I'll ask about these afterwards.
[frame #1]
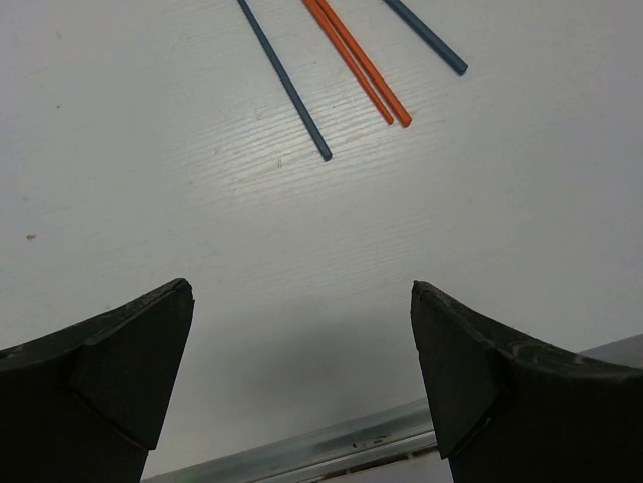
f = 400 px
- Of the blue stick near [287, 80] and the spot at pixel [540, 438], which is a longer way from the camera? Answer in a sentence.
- That would be the blue stick near [287, 80].
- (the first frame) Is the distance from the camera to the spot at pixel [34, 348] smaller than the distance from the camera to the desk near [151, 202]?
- yes
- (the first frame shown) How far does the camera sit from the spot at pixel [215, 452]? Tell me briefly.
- Roughly 30.7 cm from the viewpoint.
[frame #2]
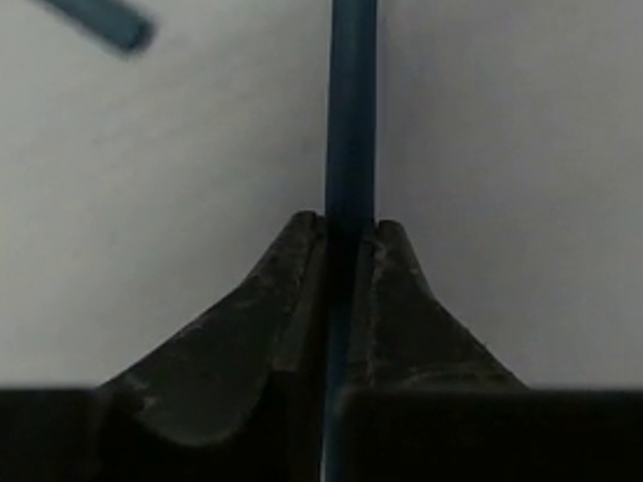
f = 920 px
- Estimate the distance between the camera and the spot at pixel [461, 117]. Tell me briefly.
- Somewhere near 15.6 cm.
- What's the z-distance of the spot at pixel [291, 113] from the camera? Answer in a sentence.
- It's roughly 15.5 cm from the lens.
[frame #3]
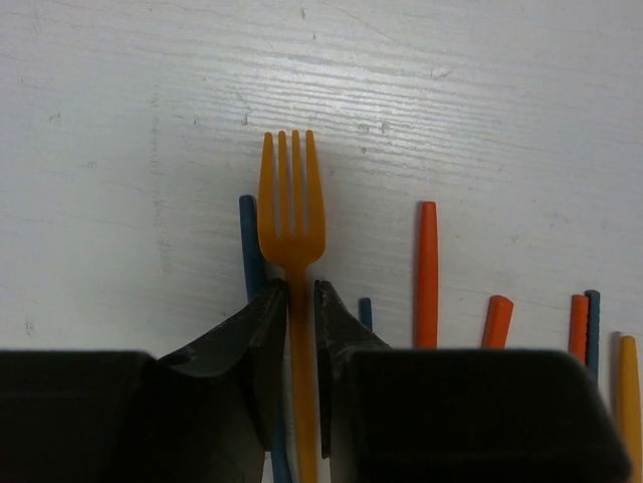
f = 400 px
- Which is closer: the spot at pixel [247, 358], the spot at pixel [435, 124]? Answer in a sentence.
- The spot at pixel [247, 358] is the nearer one.
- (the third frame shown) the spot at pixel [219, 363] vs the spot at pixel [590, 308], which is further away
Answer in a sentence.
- That's the spot at pixel [590, 308].
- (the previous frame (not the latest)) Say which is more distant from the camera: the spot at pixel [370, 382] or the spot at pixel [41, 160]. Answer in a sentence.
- The spot at pixel [41, 160] is further away.
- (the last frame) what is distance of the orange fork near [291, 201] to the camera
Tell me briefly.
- Estimated at 13.9 cm.
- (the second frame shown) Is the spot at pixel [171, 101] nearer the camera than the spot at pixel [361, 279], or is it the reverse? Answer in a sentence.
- The spot at pixel [361, 279] is closer.
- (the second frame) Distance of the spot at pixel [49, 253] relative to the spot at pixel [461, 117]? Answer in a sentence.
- The distance is about 7.5 cm.
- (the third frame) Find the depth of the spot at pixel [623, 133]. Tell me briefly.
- Maybe 13.9 cm.
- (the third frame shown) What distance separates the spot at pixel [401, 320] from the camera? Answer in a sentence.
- The spot at pixel [401, 320] sits about 15.5 cm away.
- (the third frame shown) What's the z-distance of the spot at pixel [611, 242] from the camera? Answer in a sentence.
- It's roughly 14.8 cm from the lens.
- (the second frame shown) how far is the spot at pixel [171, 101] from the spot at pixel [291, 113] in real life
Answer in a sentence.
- That's roughly 2.0 cm.
